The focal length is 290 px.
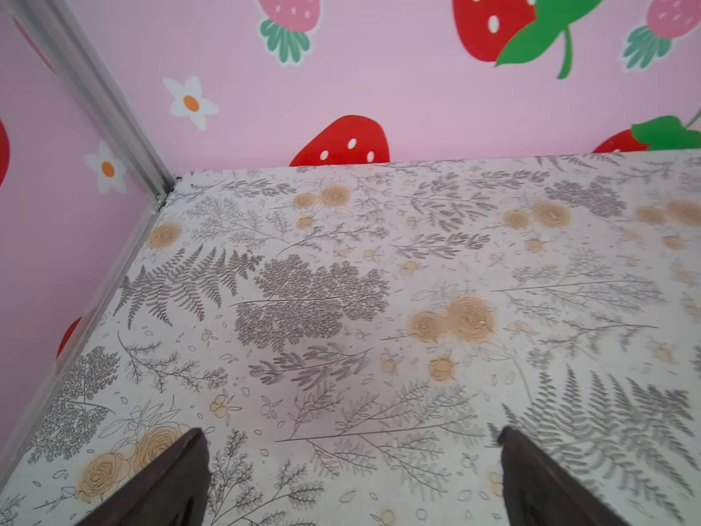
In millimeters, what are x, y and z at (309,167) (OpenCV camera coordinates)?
(-57, -128, 435)

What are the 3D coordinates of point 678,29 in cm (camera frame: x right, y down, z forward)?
(35.6, -23.6, 31.0)

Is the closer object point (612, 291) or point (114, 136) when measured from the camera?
point (612, 291)

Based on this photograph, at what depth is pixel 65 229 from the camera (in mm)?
335

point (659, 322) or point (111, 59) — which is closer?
point (659, 322)

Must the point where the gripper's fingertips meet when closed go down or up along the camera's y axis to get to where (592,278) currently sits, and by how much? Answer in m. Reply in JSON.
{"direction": "up", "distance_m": 0.039}

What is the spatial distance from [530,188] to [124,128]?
1.673 feet

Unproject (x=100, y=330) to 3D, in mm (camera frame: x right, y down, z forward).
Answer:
(-256, 65, 314)

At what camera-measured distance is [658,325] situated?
0.772 feet

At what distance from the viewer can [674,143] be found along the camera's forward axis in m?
0.39

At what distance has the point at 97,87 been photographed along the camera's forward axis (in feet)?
1.17

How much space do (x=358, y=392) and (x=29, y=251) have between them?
347 millimetres

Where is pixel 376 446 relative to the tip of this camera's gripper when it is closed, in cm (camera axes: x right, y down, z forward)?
(1.5, 7.3, 11.8)

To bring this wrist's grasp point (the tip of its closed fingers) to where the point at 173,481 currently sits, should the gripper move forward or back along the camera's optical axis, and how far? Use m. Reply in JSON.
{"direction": "back", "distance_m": 0.018}

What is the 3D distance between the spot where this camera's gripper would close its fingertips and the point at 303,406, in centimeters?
15.8

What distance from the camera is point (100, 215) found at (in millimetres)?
369

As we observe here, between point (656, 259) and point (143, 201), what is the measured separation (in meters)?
0.60

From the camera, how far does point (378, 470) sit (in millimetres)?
203

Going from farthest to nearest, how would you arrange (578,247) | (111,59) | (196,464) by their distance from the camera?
(111,59)
(578,247)
(196,464)

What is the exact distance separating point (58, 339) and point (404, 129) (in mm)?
450

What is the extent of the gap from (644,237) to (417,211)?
23.3cm

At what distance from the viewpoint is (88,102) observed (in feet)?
1.17

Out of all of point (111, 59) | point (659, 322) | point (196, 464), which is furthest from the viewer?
point (111, 59)

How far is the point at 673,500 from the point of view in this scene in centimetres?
17.1

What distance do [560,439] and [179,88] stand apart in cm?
51.5

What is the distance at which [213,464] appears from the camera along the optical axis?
0.723 feet

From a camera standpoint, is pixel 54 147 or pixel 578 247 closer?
pixel 578 247
